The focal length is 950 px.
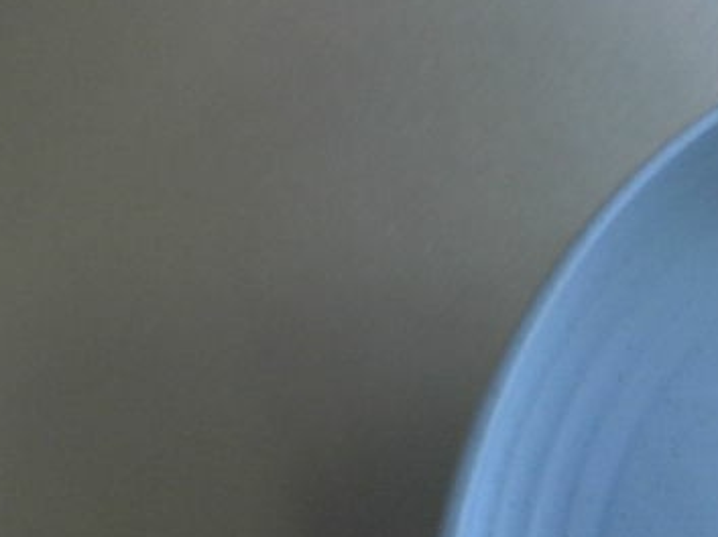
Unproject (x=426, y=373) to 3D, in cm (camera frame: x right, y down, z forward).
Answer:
(1.7, 2.7, 24.9)

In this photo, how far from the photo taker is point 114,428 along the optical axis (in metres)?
0.216

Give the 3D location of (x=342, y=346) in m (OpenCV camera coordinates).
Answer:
(-0.004, 0.019, 0.239)

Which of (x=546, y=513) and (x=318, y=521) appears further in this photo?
(x=318, y=521)

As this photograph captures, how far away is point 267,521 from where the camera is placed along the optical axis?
0.230m

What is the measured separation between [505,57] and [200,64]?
0.087 metres

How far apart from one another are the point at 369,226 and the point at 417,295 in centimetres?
2.3

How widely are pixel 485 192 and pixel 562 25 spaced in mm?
56

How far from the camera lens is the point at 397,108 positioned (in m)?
0.247

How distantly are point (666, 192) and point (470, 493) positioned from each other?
2.68 inches

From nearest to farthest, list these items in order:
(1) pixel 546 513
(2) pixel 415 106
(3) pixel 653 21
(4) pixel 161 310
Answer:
1. (1) pixel 546 513
2. (4) pixel 161 310
3. (2) pixel 415 106
4. (3) pixel 653 21

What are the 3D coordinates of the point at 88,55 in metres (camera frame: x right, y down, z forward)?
(-0.062, -0.049, 0.214)

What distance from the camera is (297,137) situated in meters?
0.235

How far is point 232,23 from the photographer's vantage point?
228 mm

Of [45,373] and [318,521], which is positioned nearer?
[45,373]

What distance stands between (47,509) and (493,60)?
6.29 inches

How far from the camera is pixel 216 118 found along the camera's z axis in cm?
22.7

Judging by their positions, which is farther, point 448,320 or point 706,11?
point 706,11

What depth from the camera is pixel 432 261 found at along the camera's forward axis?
25.0 cm

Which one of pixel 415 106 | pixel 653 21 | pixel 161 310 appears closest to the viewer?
pixel 161 310

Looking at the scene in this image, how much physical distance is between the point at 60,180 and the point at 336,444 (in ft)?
0.302

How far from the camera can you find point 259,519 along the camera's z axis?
0.754ft

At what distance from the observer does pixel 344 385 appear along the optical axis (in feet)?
0.784
